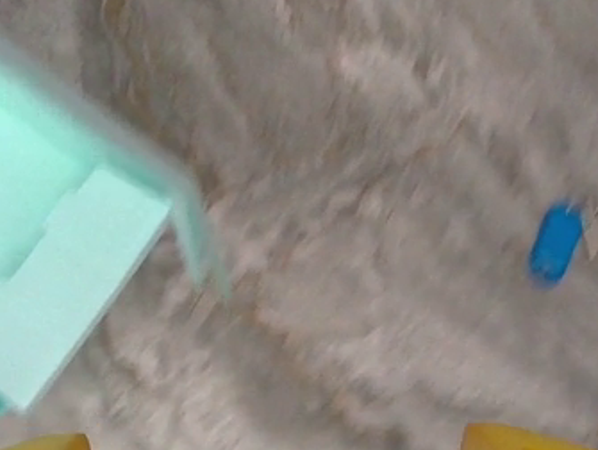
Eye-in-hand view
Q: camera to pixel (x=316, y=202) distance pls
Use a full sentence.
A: Along the camera's viewing axis, pixel (x=316, y=202) is 352 mm out.
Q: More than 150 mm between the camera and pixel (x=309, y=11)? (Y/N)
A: Y
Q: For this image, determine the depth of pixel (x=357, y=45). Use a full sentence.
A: The depth at pixel (x=357, y=45) is 371 mm.
